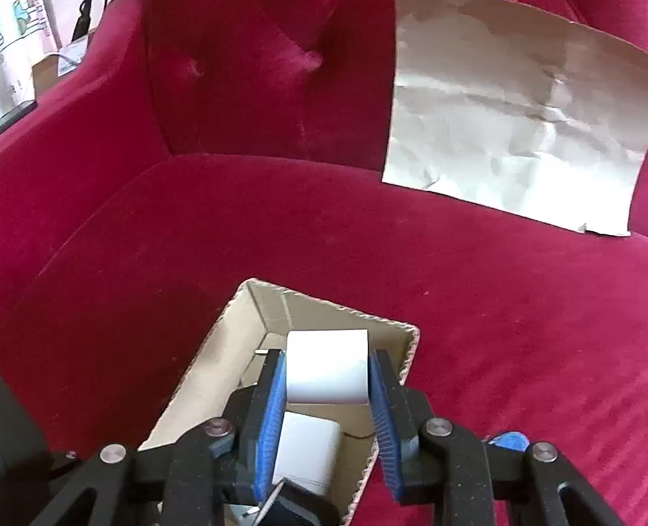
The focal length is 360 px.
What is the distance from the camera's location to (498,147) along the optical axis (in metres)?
0.343

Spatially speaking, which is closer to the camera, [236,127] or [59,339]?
[59,339]

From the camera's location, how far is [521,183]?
0.345 m

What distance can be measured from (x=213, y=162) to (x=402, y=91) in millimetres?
289

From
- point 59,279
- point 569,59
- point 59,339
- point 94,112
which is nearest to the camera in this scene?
point 569,59

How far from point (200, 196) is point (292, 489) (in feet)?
1.210

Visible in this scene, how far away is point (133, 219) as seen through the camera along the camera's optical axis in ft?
1.388

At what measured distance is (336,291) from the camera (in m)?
0.309

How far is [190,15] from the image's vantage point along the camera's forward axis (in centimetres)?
39.6

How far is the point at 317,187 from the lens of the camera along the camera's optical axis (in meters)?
0.412

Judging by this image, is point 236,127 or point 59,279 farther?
point 236,127

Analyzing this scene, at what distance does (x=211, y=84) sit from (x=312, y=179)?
0.221 metres

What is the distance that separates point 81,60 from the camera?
1.549ft

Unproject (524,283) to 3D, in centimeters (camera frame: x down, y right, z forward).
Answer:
(1.8, 18.4, 28.9)

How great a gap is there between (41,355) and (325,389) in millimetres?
358

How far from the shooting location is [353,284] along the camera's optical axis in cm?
31.2

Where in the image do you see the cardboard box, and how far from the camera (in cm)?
[214,376], 22.1 cm

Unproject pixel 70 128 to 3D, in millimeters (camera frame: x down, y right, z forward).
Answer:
(-193, -360, 383)

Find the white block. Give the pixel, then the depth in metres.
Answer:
(327,373), 0.118 metres
